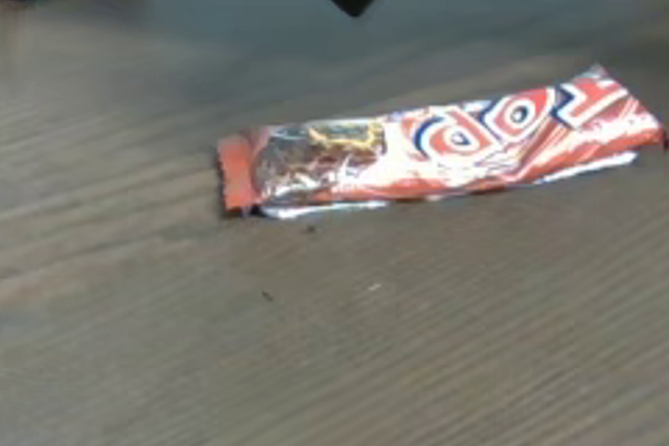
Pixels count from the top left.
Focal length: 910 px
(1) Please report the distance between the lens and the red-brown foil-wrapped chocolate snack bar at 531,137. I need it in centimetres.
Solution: The red-brown foil-wrapped chocolate snack bar at 531,137 sits about 34.9 centimetres away.
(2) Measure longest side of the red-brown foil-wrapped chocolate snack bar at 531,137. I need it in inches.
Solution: About 6.7 inches, I think.
